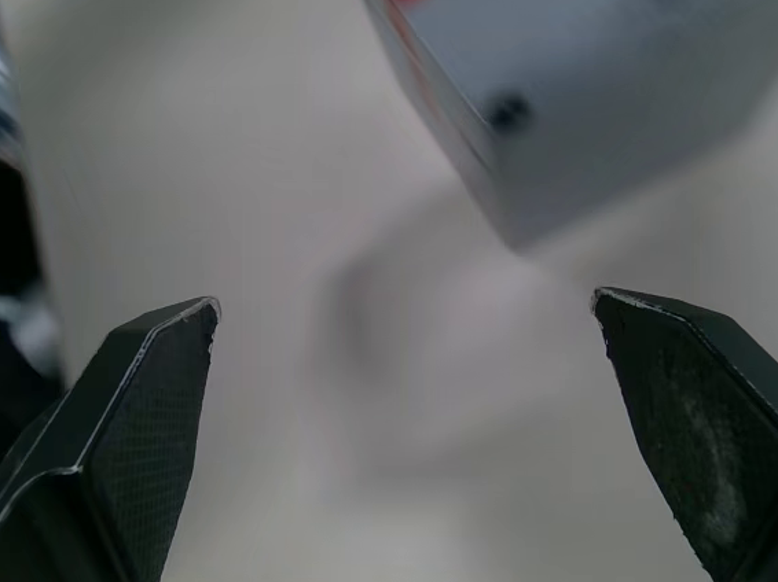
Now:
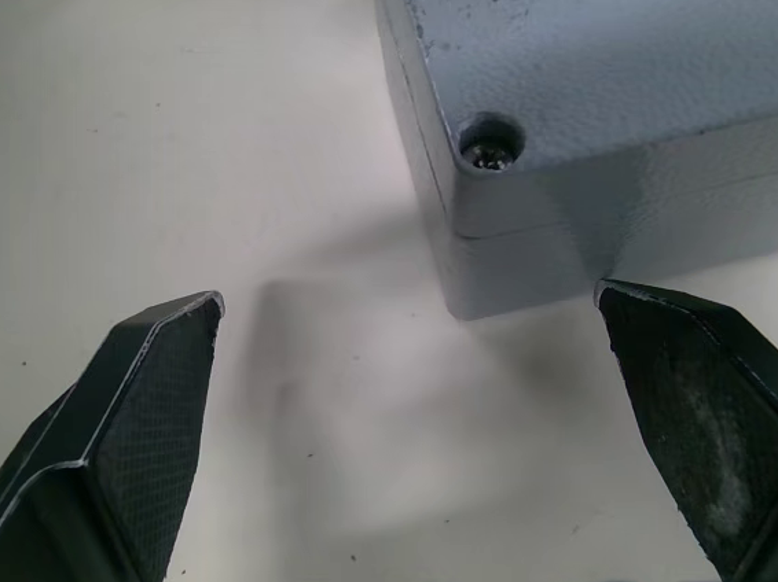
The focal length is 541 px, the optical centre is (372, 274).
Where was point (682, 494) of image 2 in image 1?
on the gripper
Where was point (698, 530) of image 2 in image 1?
on the gripper
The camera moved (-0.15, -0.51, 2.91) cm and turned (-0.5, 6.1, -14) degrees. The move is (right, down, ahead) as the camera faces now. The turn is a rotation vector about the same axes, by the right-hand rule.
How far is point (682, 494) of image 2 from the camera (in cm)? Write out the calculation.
In image 1: it moves with the camera, so can't triangulate
Depth ≈ 7.5 cm
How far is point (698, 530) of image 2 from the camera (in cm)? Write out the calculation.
In image 1: it moves with the camera, so can't triangulate
Depth ≈ 7.2 cm
